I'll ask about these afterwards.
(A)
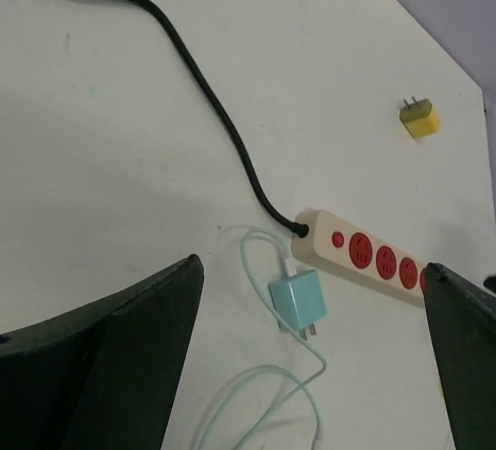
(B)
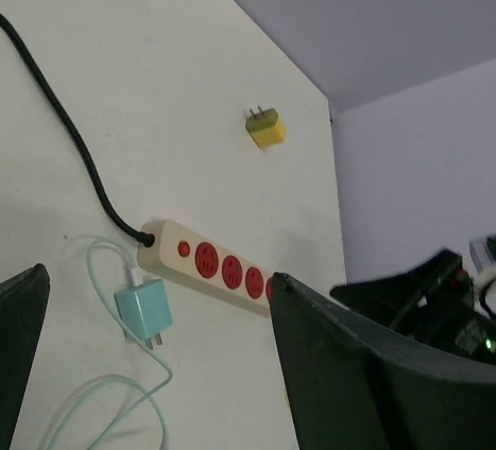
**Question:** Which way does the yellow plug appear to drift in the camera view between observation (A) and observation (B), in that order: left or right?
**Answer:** Left

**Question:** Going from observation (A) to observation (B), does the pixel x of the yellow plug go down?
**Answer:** Yes

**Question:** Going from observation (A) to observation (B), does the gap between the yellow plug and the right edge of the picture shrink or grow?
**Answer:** Grow

